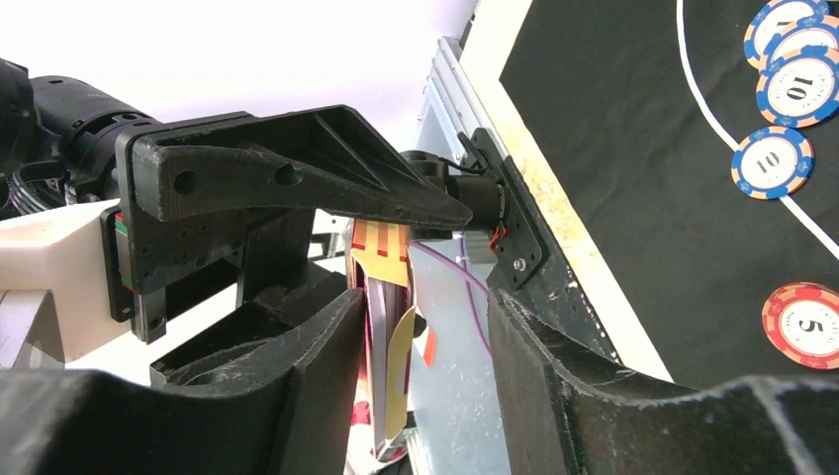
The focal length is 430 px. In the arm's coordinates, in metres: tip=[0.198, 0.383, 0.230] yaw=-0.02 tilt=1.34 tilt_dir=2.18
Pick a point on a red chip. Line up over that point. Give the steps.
Red chip: at (802, 306)
Where the gripper would land: (421, 319)
Error right in the picture ≈ 0.008 m
Error up in the picture ≈ 0.000 m
Picture right, in the arm's axes = (cos(yaw), sin(yaw)) = (cos(-0.02), sin(-0.02)) = (1.000, -0.020)
Picture up, in the arm's axes = (-sin(yaw), cos(yaw)) = (0.020, 1.000)
Move = error right × picture right + error up × picture up = 0.008 × (1.000, -0.020) + 0.000 × (0.020, 1.000) = (0.008, 0.000) m
New position = tip + move = (0.198, 0.383) + (0.008, 0.000) = (0.206, 0.383) m
Length of the move = √(0.008² + 0.000²) = 0.008 m
Lined up to begin with (within 0.02 m)? 0.008 < 0.02, so yes
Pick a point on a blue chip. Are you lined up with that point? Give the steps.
Blue chip: at (759, 34)
Where the gripper would land: (421, 319)
Error right in the picture ≈ -0.002 m
Error up in the picture ≈ 0.151 m
Picture right, in the arm's axes = (cos(yaw), sin(yaw)) = (cos(-0.02), sin(-0.02)) = (1.000, -0.020)
Picture up, in the arm's axes = (-sin(yaw), cos(yaw)) = (0.020, 1.000)
Move = error right × picture right + error up × picture up = -0.002 × (1.000, -0.020) + 0.151 × (0.020, 1.000) = (0.001, 0.151) m
New position = tip + move = (0.198, 0.383) + (0.001, 0.151) = (0.199, 0.534) m
Length of the move = √(0.001² + 0.151²) = 0.151 m
Lined up (within 0.02 m)? 0.151 ≥ 0.02, so no
